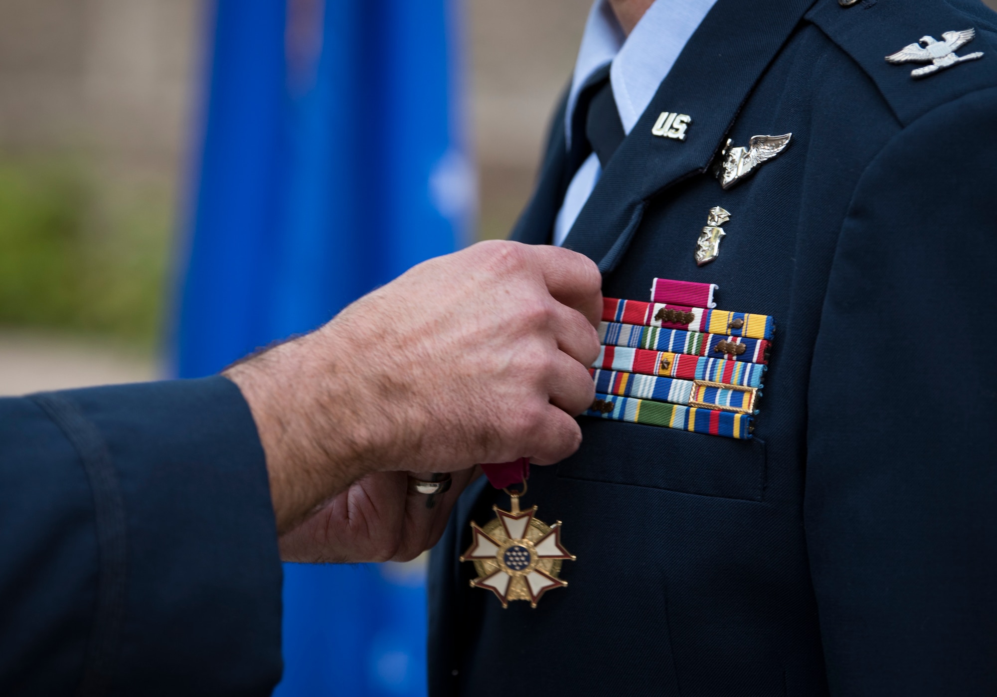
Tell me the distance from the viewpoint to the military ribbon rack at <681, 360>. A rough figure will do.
59 cm

